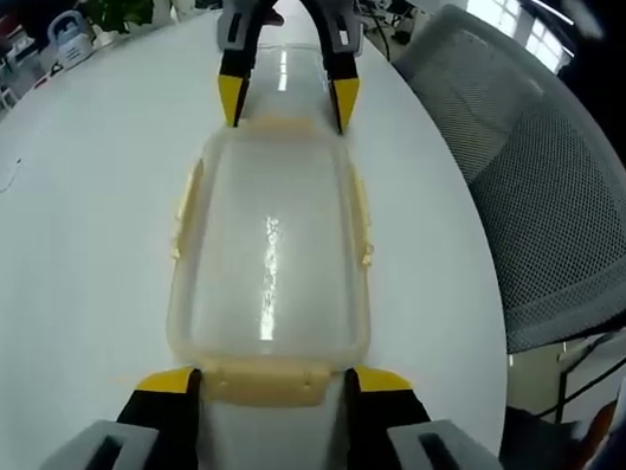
> What's the camera's distance to the yellow latches @ (187, 204)?
5.9in.
> Judging from the image, how far is the yellow latches @ (187, 204) from the surface at (212, 161)?
1.8in.
> Find which of the surface at (161, 385) and the surface at (160, 147) lies farther from the camera.
The surface at (160, 147).
